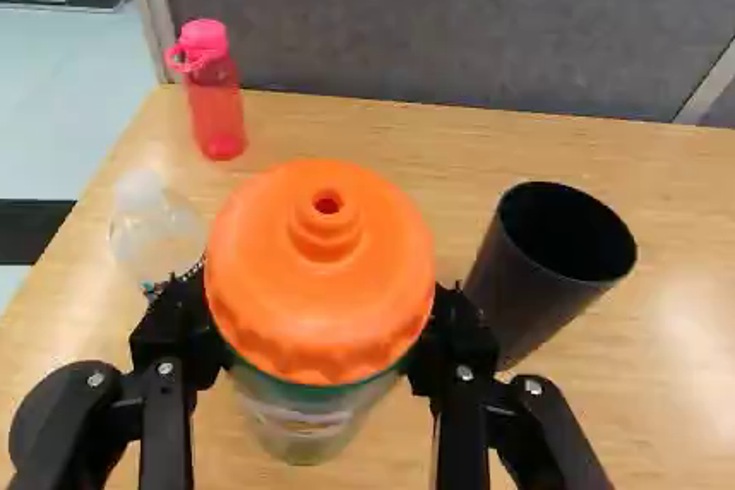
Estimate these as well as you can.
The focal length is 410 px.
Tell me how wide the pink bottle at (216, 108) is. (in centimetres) 6.2cm
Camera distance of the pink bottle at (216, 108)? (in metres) 0.495m
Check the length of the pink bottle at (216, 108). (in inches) 6.9in
